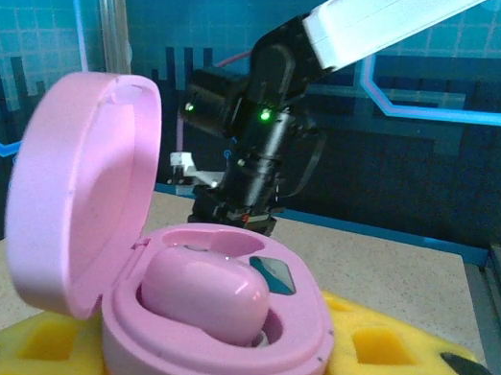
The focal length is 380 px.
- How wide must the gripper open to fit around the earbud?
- 0.5in
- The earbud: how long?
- 0.8in
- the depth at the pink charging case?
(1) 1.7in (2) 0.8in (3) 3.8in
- (1) 1.7in
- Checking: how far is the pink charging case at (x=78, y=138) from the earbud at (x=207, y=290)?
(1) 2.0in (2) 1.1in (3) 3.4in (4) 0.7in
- (2) 1.1in
